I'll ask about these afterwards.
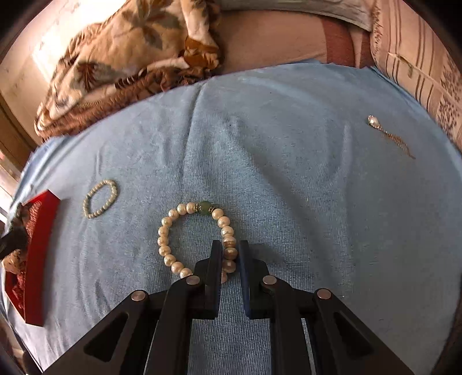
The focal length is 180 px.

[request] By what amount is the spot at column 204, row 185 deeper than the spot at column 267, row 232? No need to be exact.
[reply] Roughly 3 cm.
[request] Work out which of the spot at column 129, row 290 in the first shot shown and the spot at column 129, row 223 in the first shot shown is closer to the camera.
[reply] The closer one is the spot at column 129, row 290 in the first shot shown.
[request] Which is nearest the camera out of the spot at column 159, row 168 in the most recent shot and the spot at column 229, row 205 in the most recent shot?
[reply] The spot at column 229, row 205 in the most recent shot is nearer the lens.
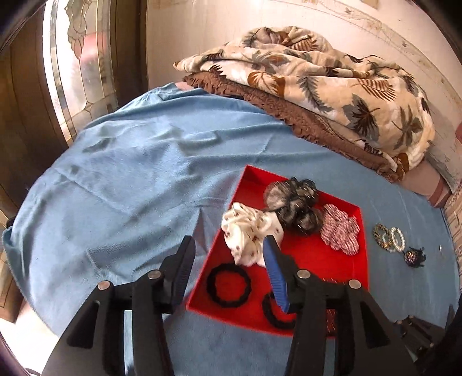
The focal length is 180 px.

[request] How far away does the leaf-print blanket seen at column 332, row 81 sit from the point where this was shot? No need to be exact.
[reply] The depth is 38 cm.
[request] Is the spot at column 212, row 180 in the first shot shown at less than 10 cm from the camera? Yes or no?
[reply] No.
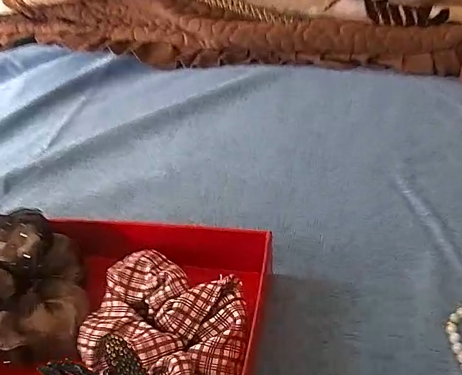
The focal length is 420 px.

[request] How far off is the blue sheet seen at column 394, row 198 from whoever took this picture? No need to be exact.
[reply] Estimated at 26 cm.
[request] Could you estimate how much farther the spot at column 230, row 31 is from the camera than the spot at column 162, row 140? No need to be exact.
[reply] Estimated 6 cm.
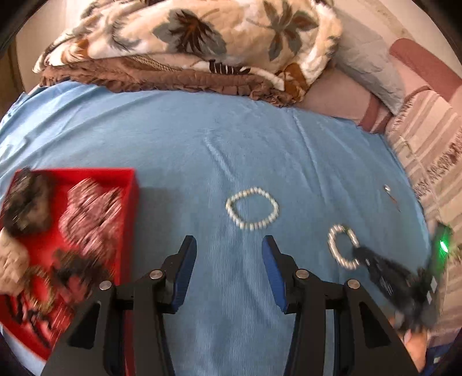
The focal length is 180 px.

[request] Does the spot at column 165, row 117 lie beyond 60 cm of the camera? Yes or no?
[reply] No.
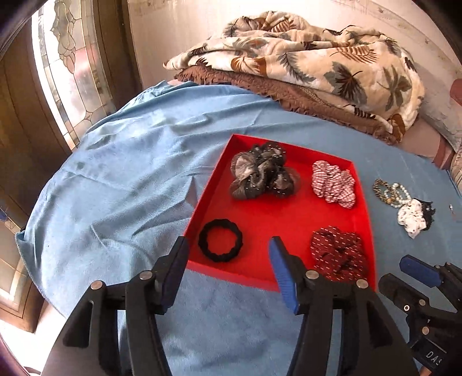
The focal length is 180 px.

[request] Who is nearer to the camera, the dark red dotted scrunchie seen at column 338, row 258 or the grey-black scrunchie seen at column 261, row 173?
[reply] Looks like the dark red dotted scrunchie.
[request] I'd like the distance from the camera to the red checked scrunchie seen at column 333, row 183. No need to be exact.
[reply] It's roughly 24 cm from the lens.
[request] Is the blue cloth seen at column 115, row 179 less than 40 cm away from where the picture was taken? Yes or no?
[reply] Yes.
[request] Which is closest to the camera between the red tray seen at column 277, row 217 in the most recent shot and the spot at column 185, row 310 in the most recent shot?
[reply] It looks like the spot at column 185, row 310 in the most recent shot is nearer.
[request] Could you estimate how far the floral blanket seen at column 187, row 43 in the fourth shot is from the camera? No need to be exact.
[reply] About 23 cm.
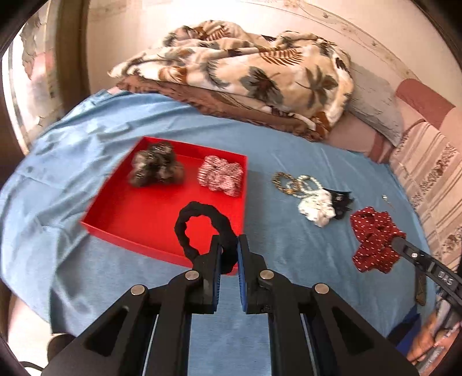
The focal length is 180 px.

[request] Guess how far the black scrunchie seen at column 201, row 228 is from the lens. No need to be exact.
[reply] It's about 27 cm away.
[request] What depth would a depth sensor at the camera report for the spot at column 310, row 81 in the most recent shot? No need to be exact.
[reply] 43 cm from the camera.
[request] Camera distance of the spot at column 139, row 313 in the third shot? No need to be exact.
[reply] The spot at column 139, row 313 in the third shot sits about 19 cm away.
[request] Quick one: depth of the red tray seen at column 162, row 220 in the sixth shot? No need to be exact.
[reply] It's roughly 26 cm from the lens.
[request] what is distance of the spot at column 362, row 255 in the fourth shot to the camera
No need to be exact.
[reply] 18 cm from the camera.
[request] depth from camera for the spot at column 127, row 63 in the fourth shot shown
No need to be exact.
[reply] It's about 26 cm away.
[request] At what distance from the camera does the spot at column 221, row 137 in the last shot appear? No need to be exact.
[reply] The spot at column 221, row 137 in the last shot sits about 46 cm away.
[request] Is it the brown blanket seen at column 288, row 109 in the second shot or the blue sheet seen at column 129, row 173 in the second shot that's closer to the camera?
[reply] The blue sheet is nearer the lens.
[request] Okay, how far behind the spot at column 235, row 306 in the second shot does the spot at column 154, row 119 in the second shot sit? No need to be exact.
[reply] Roughly 26 cm.
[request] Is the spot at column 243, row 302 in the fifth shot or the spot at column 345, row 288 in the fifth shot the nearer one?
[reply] That's the spot at column 345, row 288 in the fifth shot.
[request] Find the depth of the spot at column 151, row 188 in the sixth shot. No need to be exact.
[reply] Approximately 30 cm.
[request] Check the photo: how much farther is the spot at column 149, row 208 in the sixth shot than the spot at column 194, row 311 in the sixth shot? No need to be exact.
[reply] That's about 20 cm.
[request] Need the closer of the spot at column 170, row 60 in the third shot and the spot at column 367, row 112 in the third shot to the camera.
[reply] The nearer one is the spot at column 367, row 112 in the third shot.
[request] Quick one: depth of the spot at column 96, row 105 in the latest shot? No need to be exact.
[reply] The camera is 44 cm from the spot at column 96, row 105 in the latest shot.
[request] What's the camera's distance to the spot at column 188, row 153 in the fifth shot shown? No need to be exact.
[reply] It's about 32 cm away.
